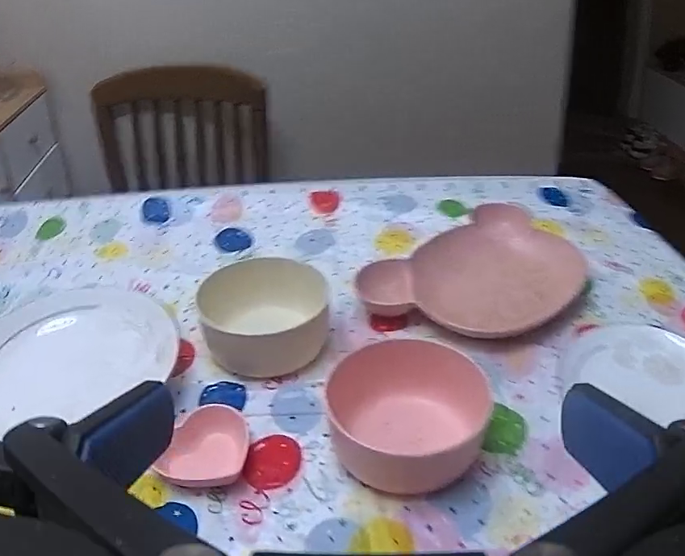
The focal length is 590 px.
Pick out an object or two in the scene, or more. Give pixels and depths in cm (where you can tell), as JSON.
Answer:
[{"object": "pink bowl", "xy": [410, 417], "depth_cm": 44.4}, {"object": "small pink heart dish", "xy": [206, 445], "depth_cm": 43.1}, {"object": "small white plate", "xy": [650, 376], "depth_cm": 46.4}, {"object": "large white plate", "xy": [77, 356], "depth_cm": 50.7}, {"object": "pink bear-shaped plate", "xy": [489, 275], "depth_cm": 60.0}, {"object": "cream bowl", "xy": [265, 316]}]

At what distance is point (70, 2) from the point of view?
46.99 inches

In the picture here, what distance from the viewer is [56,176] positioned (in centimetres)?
133.4

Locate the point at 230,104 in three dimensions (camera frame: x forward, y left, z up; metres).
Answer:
(1.289, 0.253, 0.385)

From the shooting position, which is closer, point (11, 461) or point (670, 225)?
point (11, 461)

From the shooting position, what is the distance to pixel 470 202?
2.421ft

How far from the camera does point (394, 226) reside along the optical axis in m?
0.691

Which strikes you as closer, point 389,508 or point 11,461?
point 11,461

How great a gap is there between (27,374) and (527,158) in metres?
1.363

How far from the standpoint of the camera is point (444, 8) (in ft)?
4.254

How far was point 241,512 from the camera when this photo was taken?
1.251 ft

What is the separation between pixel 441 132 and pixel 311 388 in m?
1.125

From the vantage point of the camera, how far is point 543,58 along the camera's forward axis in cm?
137.9

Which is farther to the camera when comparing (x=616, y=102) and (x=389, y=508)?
(x=616, y=102)

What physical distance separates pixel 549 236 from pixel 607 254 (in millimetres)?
79

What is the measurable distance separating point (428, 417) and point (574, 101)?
3.125 m

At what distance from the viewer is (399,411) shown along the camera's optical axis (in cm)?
44.8

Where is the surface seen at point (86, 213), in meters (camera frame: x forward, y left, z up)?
(0.731, 0.334, 0.080)
